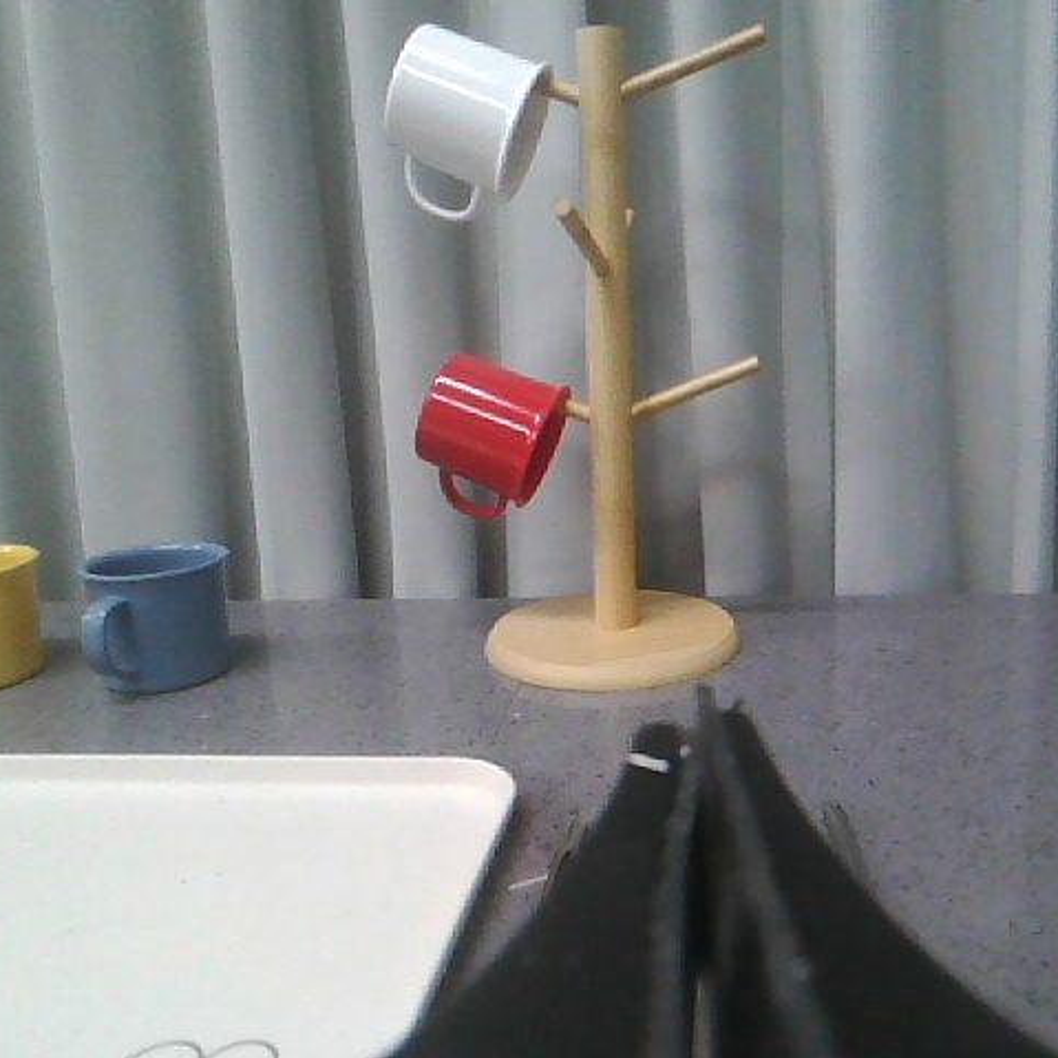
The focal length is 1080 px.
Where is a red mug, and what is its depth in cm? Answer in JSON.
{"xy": [489, 431], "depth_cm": 59.3}
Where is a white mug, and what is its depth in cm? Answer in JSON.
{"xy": [467, 111], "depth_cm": 53.9}
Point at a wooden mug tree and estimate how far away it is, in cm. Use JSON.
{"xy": [612, 442], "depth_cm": 61.4}
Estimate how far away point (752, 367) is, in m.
0.603
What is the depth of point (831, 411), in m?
0.714
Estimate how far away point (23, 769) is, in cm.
48.3
